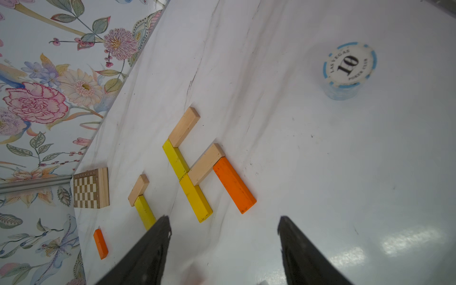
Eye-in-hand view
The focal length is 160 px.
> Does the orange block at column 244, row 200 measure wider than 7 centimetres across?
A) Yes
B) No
B)
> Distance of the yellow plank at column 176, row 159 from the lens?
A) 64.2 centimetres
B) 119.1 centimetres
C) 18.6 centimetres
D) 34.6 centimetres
D)
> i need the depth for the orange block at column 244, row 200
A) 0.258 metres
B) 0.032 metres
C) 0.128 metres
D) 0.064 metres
A)
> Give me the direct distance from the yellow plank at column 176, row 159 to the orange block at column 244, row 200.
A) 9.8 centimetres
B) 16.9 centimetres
B)
